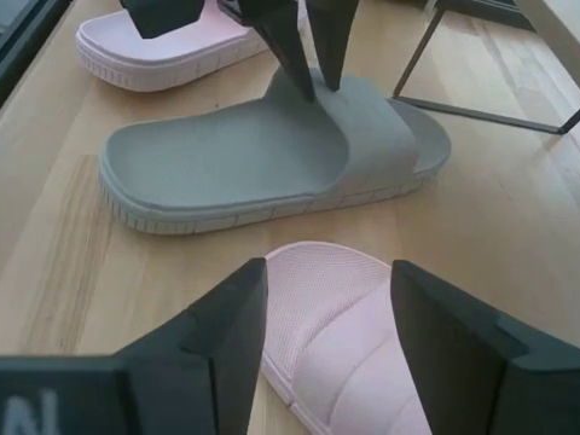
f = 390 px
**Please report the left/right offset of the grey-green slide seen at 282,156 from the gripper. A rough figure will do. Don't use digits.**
two centimetres left

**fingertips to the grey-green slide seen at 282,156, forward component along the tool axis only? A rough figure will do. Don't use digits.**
seventeen centimetres

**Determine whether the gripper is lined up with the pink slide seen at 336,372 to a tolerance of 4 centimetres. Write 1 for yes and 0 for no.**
0

